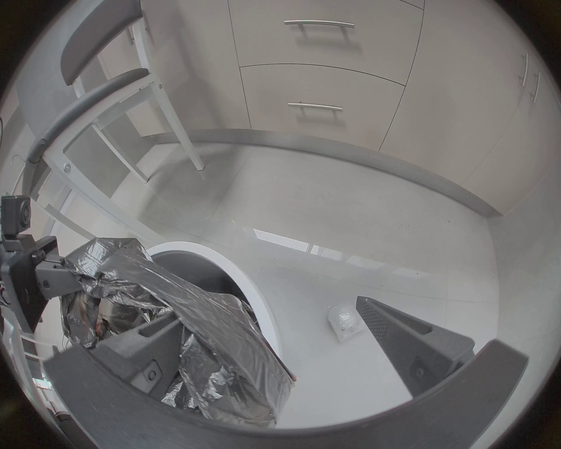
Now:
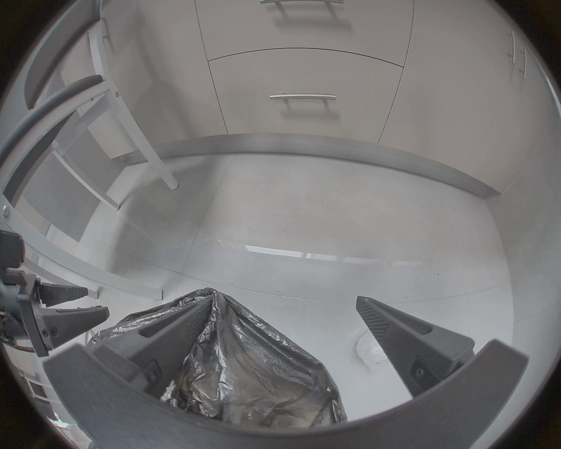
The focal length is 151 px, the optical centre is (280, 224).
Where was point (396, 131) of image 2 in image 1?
[397, 142]
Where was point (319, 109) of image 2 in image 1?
[329, 117]
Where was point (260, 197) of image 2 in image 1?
[272, 186]
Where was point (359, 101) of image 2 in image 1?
[363, 114]
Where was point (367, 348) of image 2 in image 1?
[336, 317]
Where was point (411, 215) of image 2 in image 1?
[401, 219]
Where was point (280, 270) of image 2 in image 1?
[278, 244]
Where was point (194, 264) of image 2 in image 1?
[211, 232]
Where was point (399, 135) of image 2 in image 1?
[399, 146]
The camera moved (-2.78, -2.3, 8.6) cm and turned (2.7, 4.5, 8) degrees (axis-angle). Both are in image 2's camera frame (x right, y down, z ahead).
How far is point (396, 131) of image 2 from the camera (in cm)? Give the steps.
Match in image 1: (397, 142)
Lens distortion: too large to triangulate
Depth by eye ~ 31.2 cm
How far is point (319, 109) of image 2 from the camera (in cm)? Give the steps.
Match in image 1: (329, 117)
Lens distortion: too large to triangulate
Depth by eye ~ 32.2 cm
